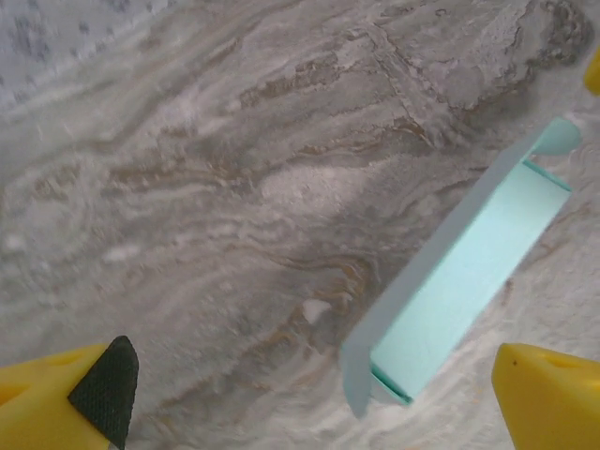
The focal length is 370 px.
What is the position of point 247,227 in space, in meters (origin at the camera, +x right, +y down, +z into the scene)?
(-0.051, 0.002, 0.327)

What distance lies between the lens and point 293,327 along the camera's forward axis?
285 millimetres

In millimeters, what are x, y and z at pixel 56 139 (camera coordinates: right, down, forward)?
(-270, -94, 396)

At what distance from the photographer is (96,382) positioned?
8.1cm

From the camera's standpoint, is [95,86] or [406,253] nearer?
[406,253]

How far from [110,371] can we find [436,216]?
0.923 ft

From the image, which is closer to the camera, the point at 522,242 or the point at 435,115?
the point at 522,242

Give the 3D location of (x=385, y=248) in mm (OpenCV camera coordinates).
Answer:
(67, 19, 306)

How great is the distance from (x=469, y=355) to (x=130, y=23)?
1.765 feet

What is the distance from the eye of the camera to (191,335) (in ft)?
0.949

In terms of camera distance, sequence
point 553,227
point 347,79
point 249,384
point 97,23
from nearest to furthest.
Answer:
point 249,384
point 553,227
point 347,79
point 97,23

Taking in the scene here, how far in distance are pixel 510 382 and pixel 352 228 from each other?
234 millimetres

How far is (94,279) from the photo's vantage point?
0.318m

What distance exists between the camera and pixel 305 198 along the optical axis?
1.096 feet

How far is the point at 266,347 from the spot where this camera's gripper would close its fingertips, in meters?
0.198

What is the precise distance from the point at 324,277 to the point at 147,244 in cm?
16.1

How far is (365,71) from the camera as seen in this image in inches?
15.62

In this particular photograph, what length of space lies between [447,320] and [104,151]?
36.6cm

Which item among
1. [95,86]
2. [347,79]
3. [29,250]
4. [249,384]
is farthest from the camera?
[95,86]

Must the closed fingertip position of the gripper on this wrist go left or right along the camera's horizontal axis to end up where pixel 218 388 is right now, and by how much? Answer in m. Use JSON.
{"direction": "left", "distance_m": 0.064}

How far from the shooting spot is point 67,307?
30.9 cm

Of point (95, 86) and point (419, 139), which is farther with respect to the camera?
point (95, 86)

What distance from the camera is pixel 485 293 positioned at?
0.594ft

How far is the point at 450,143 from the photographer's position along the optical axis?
0.345 metres

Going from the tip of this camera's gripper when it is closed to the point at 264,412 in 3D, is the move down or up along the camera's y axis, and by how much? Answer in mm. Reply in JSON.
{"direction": "down", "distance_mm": 98}

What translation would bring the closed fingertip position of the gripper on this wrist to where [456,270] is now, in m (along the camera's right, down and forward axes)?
(0.076, -0.012, 0.094)

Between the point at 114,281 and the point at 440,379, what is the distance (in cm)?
27.3
